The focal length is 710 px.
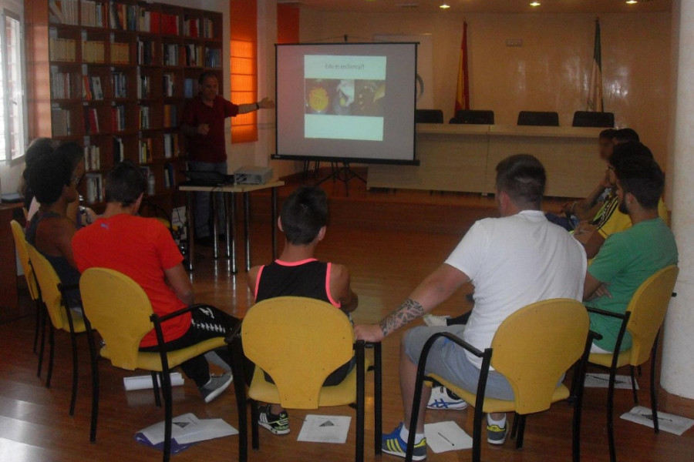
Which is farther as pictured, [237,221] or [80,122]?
[237,221]

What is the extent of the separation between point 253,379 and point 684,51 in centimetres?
251

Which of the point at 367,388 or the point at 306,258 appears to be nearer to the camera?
the point at 306,258

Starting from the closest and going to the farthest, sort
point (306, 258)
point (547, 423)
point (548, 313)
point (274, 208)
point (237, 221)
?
point (548, 313), point (306, 258), point (547, 423), point (274, 208), point (237, 221)

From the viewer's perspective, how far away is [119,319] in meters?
2.77

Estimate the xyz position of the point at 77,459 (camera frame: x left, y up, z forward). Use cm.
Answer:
(110, -94, 291)

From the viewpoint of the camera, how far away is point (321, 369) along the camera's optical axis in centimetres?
242

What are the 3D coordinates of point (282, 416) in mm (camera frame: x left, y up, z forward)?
(284, -818, 3137)

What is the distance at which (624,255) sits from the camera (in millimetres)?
3021

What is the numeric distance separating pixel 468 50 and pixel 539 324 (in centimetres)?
1033

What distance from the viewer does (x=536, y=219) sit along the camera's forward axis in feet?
8.50

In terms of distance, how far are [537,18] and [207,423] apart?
403 inches

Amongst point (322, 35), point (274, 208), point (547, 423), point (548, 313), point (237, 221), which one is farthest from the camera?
point (322, 35)

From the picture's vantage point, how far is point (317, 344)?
2379 mm

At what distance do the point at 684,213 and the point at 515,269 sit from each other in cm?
142

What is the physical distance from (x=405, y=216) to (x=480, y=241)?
576cm

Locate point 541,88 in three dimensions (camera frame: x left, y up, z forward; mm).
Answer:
(-3235, 2377, 11820)

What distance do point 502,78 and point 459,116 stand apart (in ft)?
9.16

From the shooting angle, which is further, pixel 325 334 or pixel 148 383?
pixel 148 383

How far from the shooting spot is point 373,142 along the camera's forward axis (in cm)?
838

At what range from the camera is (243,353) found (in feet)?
9.12

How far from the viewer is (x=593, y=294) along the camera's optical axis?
3156mm

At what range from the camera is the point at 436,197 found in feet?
28.3
